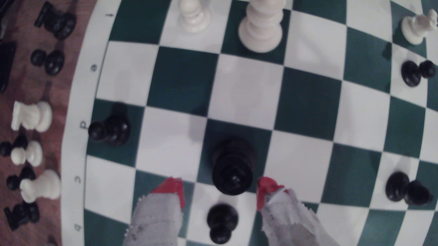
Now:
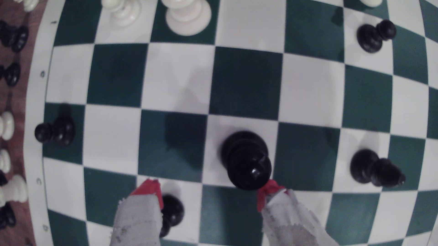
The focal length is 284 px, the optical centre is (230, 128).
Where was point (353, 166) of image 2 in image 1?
[388, 186]
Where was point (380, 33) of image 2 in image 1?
[422, 71]
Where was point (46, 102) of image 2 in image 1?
[96, 98]
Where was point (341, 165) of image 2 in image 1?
[379, 184]
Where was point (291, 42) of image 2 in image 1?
[349, 71]
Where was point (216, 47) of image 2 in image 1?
[285, 67]
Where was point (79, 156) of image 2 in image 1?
[132, 158]
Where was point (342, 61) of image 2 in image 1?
[388, 92]
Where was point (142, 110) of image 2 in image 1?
[209, 119]
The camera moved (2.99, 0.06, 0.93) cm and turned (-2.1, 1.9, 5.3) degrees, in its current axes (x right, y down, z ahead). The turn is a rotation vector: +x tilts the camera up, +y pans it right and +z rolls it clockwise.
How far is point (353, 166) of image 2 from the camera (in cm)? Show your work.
Same point in image 1: (388, 186)
Lens distortion: too large to triangulate
Depth by eye ≈ 14.9 cm
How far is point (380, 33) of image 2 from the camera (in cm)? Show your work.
Same point in image 1: (422, 71)
Lens distortion: too large to triangulate
Depth by eye ≈ 12.4 cm
